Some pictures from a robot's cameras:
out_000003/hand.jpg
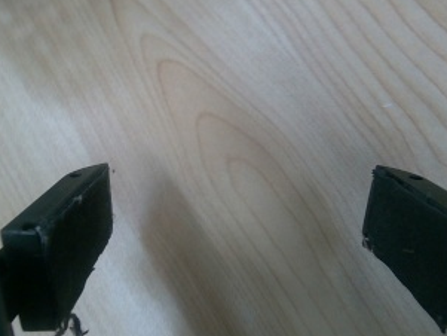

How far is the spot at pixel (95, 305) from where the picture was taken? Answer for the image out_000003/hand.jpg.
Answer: 0.116 m
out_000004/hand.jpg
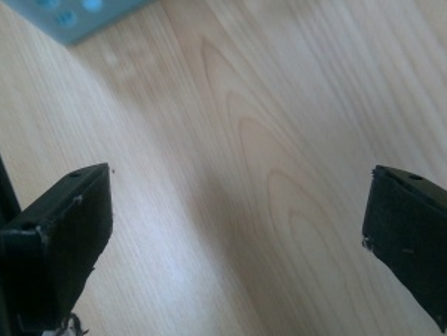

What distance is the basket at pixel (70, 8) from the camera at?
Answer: 0.146 m
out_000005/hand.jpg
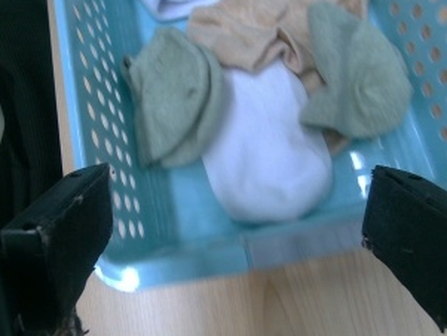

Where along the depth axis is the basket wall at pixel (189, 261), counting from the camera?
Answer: 0.132 m
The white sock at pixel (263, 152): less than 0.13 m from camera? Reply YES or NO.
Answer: NO
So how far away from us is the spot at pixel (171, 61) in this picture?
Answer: 0.199 m
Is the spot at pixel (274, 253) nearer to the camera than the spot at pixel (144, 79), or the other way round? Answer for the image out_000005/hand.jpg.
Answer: the spot at pixel (274, 253)
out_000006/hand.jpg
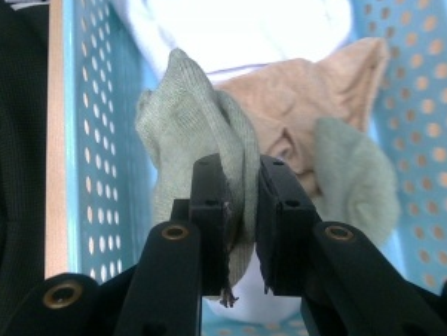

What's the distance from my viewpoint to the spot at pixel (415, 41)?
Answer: 0.206 m
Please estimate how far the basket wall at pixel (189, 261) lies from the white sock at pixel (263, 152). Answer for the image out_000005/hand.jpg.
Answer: 0.091 m
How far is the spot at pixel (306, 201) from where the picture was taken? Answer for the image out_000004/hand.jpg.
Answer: 0.156 m
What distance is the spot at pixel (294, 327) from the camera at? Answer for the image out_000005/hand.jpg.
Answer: 0.202 m
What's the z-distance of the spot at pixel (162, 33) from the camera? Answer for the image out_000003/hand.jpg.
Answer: 0.137 m
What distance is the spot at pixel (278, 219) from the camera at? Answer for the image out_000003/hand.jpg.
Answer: 0.121 m
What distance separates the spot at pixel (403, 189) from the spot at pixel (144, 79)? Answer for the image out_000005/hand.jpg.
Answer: 0.169 m
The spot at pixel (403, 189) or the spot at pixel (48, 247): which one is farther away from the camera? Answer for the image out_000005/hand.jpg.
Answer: the spot at pixel (403, 189)
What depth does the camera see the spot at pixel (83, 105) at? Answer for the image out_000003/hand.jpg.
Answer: 0.132 m
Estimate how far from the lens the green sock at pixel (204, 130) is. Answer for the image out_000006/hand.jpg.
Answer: 0.108 m
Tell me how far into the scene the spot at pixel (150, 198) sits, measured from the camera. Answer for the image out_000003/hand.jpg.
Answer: 0.123 m
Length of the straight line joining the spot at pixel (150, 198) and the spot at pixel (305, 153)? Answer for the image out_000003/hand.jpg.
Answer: 0.062 m
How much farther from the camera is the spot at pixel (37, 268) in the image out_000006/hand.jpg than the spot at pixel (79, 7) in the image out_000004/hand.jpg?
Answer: 0.092 m
